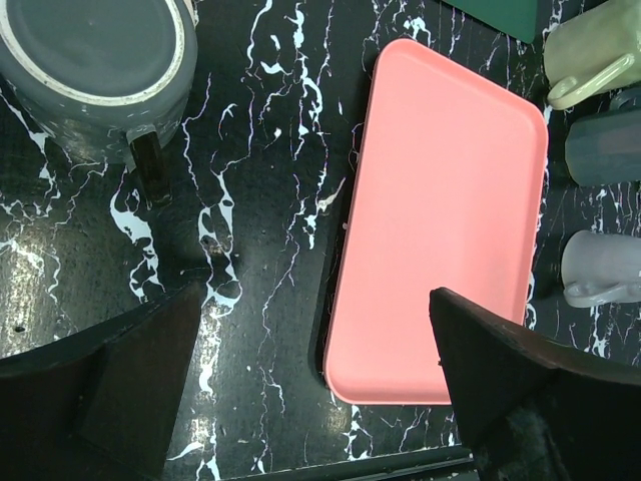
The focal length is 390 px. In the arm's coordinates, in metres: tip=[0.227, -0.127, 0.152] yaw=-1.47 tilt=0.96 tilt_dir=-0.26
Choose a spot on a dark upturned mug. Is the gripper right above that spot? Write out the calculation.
Dark upturned mug: at (95, 60)
Spot straight below the gripper: (228, 271)
Offset right in the image ≈ -0.079 m
Offset up in the image ≈ 0.095 m
Image right, in the arm's axes = (cos(yaw), sin(yaw)) = (cos(-1.47), sin(-1.47)) = (0.101, -0.995)
Image up, in the arm's axes = (-sin(yaw), cos(yaw)) = (0.995, 0.101)
Move = offset right · image right + offset up · image up = -0.079 · (0.101, -0.995) + 0.095 · (0.995, 0.101) = (0.087, 0.088) m
New position = tip + move = (0.227, -0.127) + (0.087, 0.088) = (0.314, -0.039) m
Distance to move = √(0.087² + 0.088²) = 0.124 m
Lined up (within 0.02 m)? 0.124 ≥ 0.02, so no
